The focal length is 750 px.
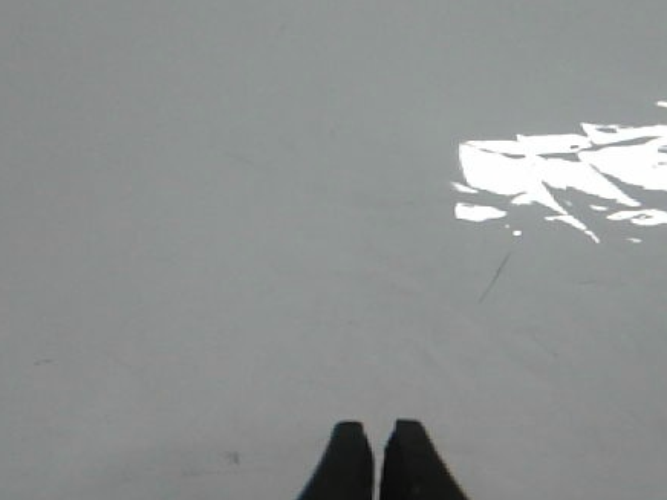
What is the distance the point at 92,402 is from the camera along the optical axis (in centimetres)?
21.0

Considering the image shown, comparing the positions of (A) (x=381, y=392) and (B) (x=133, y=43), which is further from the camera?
(B) (x=133, y=43)

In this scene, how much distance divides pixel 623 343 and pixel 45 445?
6.17 inches

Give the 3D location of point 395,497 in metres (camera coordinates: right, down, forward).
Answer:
(0.008, 0.030, 0.091)

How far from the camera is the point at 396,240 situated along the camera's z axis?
0.709 ft

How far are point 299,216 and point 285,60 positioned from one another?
0.055m

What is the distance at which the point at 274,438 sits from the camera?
0.200 m

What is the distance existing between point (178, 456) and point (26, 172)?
0.102 meters

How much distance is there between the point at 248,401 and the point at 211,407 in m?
0.010

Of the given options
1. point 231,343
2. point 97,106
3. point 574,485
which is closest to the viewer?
point 574,485

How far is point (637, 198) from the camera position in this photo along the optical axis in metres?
0.212

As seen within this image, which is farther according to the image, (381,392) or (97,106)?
(97,106)

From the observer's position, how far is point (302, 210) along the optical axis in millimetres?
223

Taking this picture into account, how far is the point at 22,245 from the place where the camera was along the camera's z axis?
231mm

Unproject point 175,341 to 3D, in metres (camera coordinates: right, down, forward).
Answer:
(-0.044, 0.026, 0.213)

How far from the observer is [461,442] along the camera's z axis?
193mm

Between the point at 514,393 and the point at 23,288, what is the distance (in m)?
0.143

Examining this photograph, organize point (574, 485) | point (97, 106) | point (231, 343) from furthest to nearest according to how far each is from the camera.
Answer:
point (97, 106) → point (231, 343) → point (574, 485)

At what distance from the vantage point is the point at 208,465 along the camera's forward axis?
0.200 m

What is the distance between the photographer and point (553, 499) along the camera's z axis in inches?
7.30

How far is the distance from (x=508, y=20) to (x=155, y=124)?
116mm

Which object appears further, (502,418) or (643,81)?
(643,81)

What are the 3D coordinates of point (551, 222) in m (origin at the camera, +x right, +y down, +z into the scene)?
(0.062, -0.008, 0.212)
